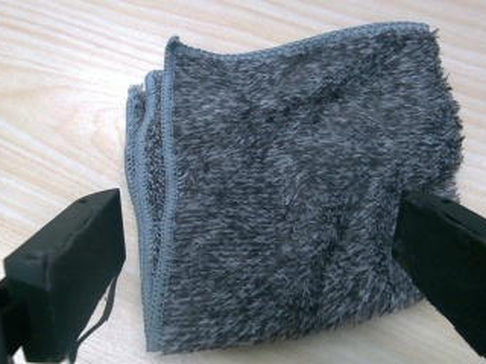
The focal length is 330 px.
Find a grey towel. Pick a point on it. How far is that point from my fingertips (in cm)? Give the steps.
Where the fingertips would meet: at (256, 201), depth ≈ 11.2 cm
Grey towel: at (289, 175), depth ≈ 15.2 cm
Forward = object depth − fingertip depth = 15.2 − 11.2 = 4.0 cm
Right of the fingertips ≈ 1.8 cm
Down from the fingertips ≈ -1.0 cm
Distance = √(forward² + right² + down²) = √(4.0² + 1.8² + (-1.0)²) = 4.5 cm
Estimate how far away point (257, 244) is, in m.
0.142
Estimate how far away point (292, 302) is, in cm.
13.3
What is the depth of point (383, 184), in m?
0.141
